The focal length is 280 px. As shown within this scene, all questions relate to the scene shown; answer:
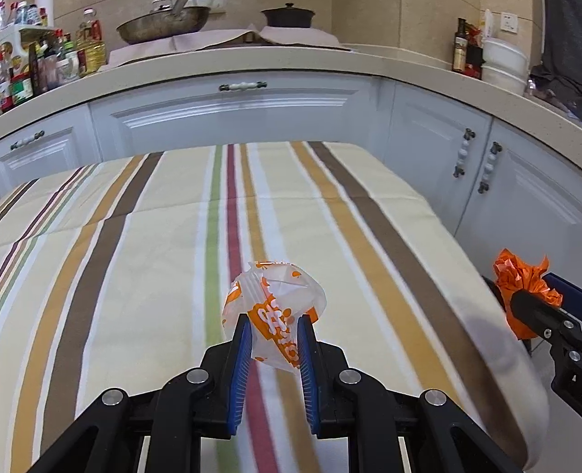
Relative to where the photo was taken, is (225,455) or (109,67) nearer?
(225,455)

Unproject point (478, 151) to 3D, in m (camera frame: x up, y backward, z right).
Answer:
(0.188, -0.487, 0.404)

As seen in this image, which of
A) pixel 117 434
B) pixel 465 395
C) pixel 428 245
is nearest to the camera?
pixel 117 434

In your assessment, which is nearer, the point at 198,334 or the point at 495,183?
the point at 198,334

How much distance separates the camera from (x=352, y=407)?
64 mm

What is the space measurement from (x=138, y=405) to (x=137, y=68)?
2.256ft

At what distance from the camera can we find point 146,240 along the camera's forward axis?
0.252 meters

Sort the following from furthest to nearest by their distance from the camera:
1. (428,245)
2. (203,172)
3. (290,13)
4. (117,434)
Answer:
(290,13) > (203,172) > (428,245) > (117,434)

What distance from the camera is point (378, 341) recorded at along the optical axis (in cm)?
17.5

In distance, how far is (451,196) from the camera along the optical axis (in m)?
0.597

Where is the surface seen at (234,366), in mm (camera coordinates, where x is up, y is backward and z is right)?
(-39, -78, -17)

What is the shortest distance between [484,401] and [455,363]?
3.8cm

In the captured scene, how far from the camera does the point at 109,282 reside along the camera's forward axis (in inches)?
8.11

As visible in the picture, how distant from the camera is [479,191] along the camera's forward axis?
48.8cm

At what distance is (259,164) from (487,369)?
370 millimetres

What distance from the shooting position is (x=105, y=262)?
225 mm

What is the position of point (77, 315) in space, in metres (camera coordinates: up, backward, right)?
(-0.062, -0.173, -0.173)

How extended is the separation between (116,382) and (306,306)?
0.447ft

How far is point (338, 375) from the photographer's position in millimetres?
73

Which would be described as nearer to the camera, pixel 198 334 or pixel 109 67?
pixel 198 334

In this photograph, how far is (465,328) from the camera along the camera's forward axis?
0.595 feet

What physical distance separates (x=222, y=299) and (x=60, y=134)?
2.228 feet

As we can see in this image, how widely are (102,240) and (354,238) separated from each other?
0.856 ft
